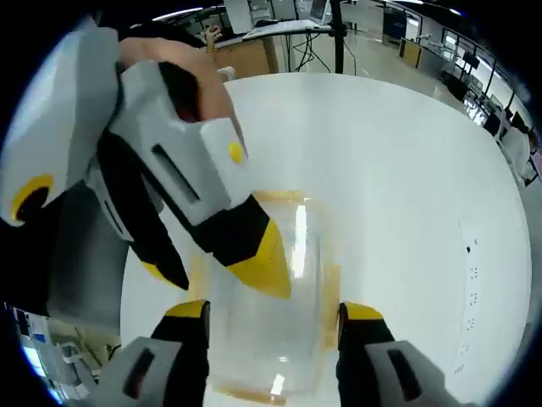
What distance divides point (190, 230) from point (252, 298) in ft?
0.497

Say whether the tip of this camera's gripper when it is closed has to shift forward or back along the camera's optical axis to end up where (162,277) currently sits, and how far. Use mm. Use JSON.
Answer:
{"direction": "back", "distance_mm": 19}

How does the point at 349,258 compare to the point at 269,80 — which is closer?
the point at 349,258

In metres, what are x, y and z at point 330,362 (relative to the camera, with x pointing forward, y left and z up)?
(0.143, -0.065, -0.164)

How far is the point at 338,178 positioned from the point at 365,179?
4.1cm

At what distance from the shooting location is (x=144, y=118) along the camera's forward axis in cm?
4.0

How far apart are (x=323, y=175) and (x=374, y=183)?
7.7 centimetres

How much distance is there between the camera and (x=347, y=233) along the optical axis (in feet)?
0.654

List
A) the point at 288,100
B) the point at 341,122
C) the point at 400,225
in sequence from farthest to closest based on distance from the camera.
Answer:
the point at 288,100 → the point at 341,122 → the point at 400,225

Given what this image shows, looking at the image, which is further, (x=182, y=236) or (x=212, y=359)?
(x=182, y=236)

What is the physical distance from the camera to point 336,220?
0.208 m

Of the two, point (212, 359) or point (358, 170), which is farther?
point (358, 170)

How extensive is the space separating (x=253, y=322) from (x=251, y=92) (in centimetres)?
47.1

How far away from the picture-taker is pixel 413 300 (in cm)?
15.0

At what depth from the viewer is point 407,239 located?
0.181 metres

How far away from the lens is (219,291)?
0.197 metres

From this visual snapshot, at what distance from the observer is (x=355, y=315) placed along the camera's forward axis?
7.7cm

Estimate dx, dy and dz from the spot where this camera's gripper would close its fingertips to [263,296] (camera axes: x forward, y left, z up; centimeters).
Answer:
(5.9, 2.1, -3.4)

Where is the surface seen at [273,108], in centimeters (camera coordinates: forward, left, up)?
(31.8, -0.3, 22.2)

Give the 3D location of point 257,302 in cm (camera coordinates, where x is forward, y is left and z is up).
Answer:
(18.5, 1.7, -9.7)

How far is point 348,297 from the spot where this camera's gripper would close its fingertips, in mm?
91

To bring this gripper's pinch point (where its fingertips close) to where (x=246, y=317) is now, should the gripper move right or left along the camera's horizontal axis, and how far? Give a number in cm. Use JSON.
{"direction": "left", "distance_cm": 4.1}

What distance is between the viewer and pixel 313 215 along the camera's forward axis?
0.706 feet

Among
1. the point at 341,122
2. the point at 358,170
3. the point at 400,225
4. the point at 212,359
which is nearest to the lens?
the point at 212,359

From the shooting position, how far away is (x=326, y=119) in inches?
11.13

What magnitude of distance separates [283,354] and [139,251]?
0.580 ft

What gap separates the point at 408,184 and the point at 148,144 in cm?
29.8
